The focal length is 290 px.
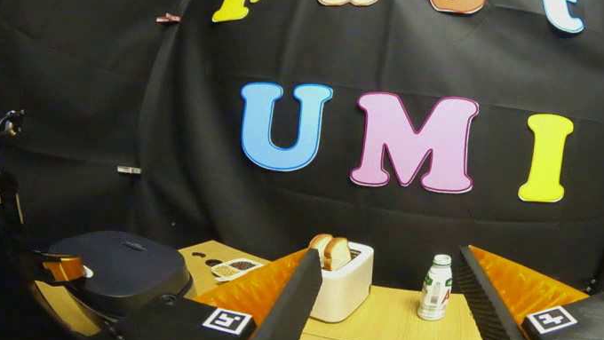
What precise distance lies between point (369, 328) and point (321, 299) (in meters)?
0.141

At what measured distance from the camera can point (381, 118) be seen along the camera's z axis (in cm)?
80.2

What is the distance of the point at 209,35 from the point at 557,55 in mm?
1326

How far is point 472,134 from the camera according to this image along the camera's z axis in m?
0.704

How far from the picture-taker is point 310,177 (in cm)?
88.7

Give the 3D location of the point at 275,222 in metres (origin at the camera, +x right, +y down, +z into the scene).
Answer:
(-0.093, 0.195, 0.936)

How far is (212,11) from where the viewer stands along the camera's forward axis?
3.337 ft

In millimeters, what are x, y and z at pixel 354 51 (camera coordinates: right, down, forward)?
(153, -426, 824)

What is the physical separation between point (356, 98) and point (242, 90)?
16.32 inches

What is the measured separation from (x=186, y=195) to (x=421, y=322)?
2.867 ft

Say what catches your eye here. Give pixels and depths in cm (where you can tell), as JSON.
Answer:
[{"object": "divided dish", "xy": [231, 269], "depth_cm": 76.7}, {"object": "cooker", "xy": [123, 272]}, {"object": "white toaster", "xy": [341, 287], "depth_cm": 54.3}, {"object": "small bottle", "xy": [435, 299], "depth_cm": 52.1}]

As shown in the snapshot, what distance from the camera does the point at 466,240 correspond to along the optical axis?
721 mm

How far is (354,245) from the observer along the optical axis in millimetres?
698

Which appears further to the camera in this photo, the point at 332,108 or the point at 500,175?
the point at 332,108

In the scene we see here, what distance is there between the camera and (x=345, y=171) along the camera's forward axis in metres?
0.847

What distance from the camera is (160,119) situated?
984mm
